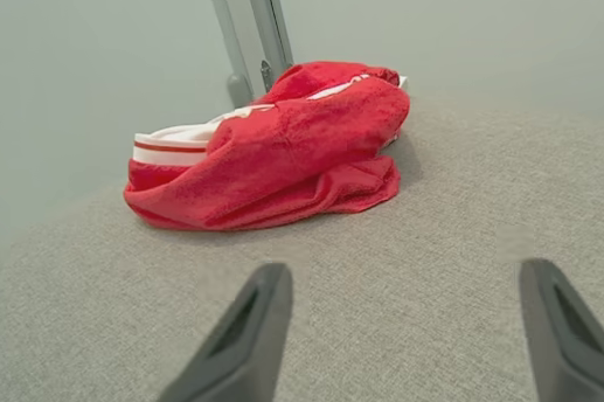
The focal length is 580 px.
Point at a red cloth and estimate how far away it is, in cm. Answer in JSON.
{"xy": [293, 166], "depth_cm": 34.9}
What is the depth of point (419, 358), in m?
0.260
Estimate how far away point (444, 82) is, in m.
0.940
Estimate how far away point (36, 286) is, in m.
0.383
